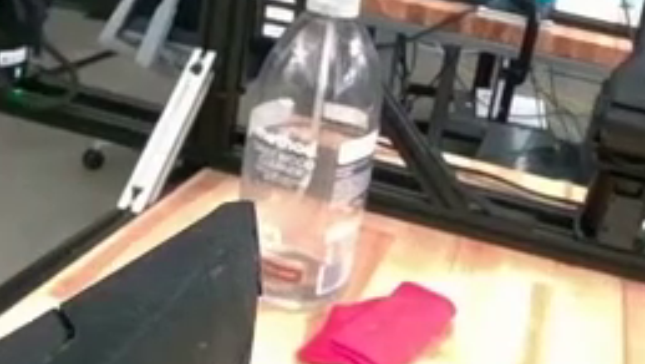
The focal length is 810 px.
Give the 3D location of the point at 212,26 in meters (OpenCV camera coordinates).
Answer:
(-0.091, -0.133, 0.693)

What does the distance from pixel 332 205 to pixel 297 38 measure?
0.11 m

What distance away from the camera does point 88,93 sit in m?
0.80

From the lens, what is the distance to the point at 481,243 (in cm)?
68.1

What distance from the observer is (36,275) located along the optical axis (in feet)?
1.79

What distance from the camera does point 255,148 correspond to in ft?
1.73

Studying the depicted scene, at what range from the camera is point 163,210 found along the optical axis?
0.66m

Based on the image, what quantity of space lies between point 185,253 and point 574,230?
639 millimetres

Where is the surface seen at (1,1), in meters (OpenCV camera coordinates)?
(-0.293, -0.167, 0.766)

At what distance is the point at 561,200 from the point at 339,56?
332 millimetres

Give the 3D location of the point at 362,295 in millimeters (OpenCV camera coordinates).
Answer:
(30, 78, 578)

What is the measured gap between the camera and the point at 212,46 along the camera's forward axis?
27.52 inches

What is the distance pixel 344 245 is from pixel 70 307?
47.3 centimetres

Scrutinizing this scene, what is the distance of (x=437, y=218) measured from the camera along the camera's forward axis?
686mm

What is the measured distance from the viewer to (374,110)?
52.4 cm

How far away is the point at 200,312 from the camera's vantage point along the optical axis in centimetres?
8.6
